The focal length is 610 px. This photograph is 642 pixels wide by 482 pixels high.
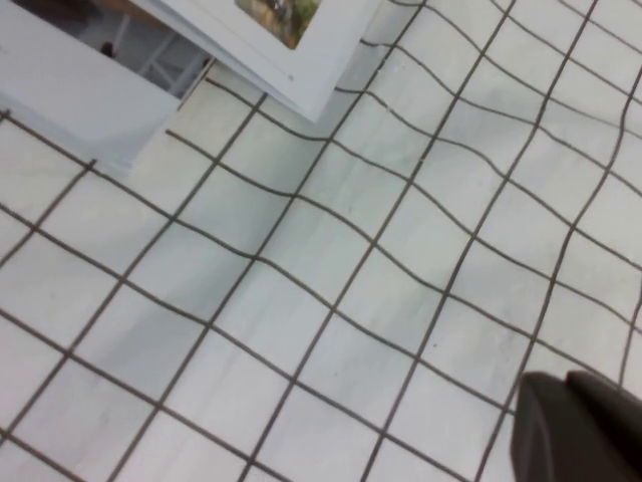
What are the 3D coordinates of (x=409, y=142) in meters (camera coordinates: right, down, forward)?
(0.050, -0.061, 0.333)

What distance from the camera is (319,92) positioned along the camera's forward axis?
331 mm

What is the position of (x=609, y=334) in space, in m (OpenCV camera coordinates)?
(0.152, 0.042, 0.321)

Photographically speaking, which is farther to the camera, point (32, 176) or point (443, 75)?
point (443, 75)

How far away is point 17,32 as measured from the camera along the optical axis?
29.8 centimetres

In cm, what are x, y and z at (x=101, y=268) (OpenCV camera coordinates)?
(-9.9, 0.6, 27.8)

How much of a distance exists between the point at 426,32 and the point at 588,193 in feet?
0.430

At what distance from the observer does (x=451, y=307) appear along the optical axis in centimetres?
30.7

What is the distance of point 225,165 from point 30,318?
0.375 ft

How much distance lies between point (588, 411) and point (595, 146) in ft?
0.983

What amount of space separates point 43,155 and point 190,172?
68mm

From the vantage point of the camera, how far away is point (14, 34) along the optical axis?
0.975 feet

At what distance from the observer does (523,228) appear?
331 mm

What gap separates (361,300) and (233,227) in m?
0.072

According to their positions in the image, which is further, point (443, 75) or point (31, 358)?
point (443, 75)

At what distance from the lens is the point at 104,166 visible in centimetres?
29.4

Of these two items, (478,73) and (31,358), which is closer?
(31,358)

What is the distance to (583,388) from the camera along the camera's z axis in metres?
0.106

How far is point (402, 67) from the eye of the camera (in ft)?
1.138

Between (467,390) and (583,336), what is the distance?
0.072 m

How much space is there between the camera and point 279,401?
27.5cm
